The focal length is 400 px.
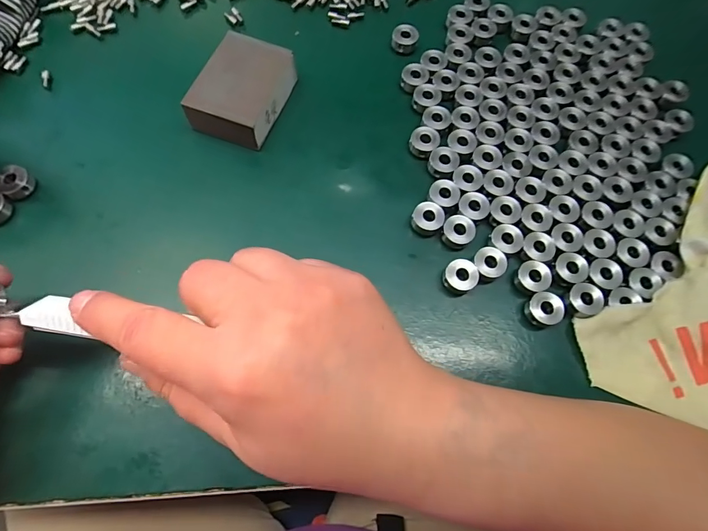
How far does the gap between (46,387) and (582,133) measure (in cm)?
36.4

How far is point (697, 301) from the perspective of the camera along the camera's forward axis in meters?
0.23

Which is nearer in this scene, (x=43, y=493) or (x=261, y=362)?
(x=261, y=362)

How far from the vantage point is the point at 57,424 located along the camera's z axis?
0.21m

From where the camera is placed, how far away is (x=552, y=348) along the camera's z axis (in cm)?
23.4

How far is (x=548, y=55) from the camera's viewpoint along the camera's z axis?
11.85 inches

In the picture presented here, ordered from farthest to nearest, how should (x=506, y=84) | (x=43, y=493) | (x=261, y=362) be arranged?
(x=506, y=84) → (x=43, y=493) → (x=261, y=362)

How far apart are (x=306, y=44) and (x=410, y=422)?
28.6cm

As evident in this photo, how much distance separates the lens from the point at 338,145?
275mm

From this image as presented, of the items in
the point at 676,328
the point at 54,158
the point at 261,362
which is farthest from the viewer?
the point at 54,158

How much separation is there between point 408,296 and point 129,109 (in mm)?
235

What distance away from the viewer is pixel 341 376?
0.14m

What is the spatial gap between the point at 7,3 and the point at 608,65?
0.43 m

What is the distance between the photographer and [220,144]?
0.910 feet

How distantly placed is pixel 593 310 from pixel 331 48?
261 millimetres

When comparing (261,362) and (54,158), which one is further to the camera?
(54,158)

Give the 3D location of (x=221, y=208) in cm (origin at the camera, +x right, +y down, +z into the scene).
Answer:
(-8.6, -3.7, 25.9)

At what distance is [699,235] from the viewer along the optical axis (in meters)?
0.24

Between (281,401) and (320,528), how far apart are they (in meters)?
0.32

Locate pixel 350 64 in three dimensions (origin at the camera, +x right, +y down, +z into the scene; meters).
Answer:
(-0.002, -0.153, 0.304)

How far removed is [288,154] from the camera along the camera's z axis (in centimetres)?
27.3

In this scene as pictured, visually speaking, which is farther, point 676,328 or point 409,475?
point 676,328

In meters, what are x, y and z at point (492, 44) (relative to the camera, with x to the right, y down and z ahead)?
(0.105, -0.168, 0.304)
